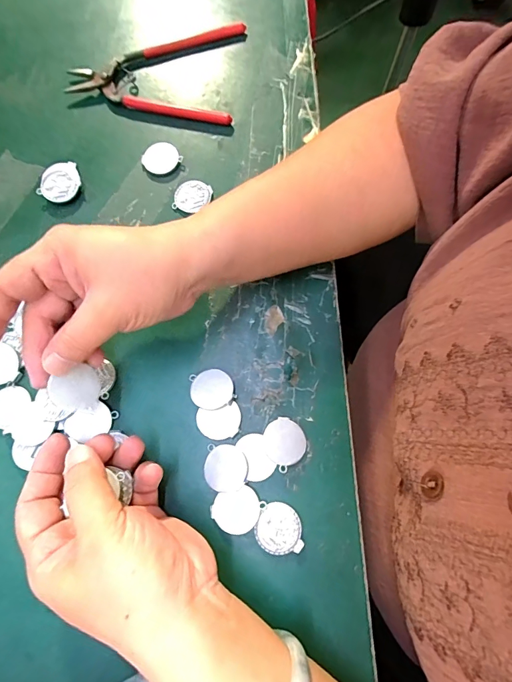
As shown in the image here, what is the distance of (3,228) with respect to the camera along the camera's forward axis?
31.3cm

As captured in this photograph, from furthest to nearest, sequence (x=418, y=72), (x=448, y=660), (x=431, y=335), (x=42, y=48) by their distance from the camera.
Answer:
(x=42, y=48) > (x=418, y=72) > (x=431, y=335) > (x=448, y=660)

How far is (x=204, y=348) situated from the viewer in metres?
0.28

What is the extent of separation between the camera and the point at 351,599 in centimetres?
23.1

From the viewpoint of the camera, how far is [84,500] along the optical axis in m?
0.18

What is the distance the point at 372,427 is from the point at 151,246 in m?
0.21

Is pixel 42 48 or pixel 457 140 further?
pixel 42 48

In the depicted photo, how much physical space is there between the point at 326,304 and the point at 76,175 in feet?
0.75

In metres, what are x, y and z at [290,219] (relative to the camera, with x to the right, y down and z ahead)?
(0.021, -0.075, 0.235)

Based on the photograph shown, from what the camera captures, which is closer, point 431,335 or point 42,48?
point 431,335

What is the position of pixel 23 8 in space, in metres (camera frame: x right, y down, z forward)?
(-0.231, -0.330, 0.379)

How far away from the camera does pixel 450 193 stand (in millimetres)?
243

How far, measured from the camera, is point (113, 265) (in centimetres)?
20.0

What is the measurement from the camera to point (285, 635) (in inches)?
7.96

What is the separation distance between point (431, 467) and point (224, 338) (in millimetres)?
158

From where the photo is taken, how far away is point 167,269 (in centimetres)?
21.0

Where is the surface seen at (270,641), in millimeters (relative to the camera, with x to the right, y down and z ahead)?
(7, 150, 191)

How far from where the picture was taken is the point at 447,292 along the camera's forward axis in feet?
0.68

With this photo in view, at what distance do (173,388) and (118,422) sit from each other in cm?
4.4

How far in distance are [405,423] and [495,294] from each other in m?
0.08

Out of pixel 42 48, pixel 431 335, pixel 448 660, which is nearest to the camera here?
pixel 448 660

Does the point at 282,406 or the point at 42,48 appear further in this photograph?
the point at 42,48

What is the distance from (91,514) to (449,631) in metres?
0.17
